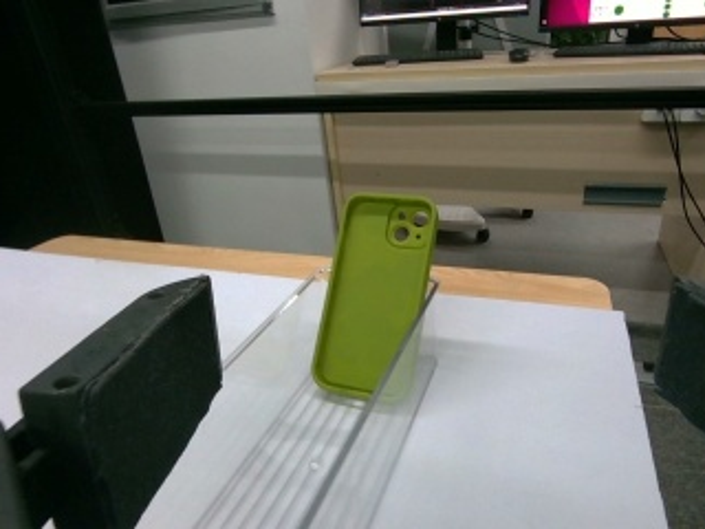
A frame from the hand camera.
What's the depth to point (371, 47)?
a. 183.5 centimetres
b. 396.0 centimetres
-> a. 183.5 centimetres
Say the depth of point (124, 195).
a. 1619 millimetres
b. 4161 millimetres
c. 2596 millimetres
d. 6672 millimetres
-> a. 1619 millimetres
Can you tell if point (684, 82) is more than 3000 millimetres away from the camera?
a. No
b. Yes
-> a. No
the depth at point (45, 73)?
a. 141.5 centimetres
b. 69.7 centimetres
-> a. 141.5 centimetres
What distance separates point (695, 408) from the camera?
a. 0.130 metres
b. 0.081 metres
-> b. 0.081 metres
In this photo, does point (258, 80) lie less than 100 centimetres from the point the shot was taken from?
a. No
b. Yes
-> a. No
